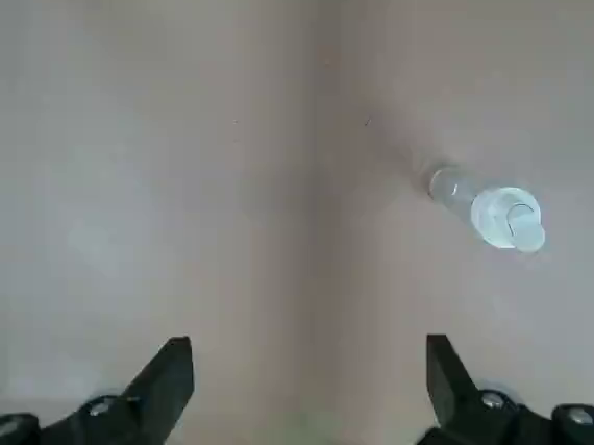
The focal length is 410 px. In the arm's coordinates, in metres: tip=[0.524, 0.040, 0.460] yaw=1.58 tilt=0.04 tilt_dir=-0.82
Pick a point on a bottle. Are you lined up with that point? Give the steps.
Bottle: at (490, 211)
Going straight down, the gripper lands at: (339, 189)
Offset right in the image: about 0.150 m
Offset up in the image: about 0.005 m, after correcting for the viewing angle (in raw pixels, the point is below the landing spot)
Image right, in the arm's axes = (cos(yaw), sin(yaw)) = (cos(1.58), sin(1.58)) = (-0.009, 1.000)
Image up, in the arm's axes = (-sin(yaw), cos(yaw)) = (-1.000, -0.009)
Move = offset right * image right + offset up * image up = 0.150 * (-0.009, 1.000) + 0.005 * (-1.000, -0.009) = (-0.006, 0.150) m
Goal = tip + move = (0.524, 0.040) + (-0.006, 0.150) = (0.518, 0.190) m
Distance to move = sqrt((-0.006)^2 + 0.150^2) = 0.150 m
Lined up (within 0.02 m)? 0.150 >= 0.02, so no
